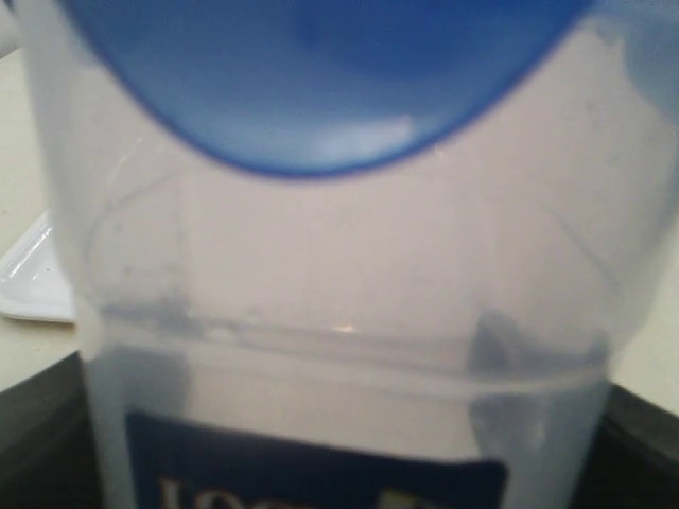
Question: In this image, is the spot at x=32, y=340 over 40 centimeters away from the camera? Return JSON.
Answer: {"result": false}

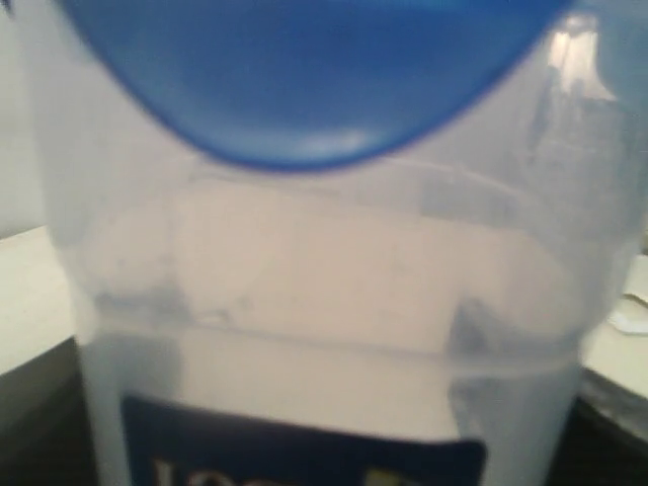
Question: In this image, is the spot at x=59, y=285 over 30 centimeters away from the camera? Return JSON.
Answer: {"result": true}

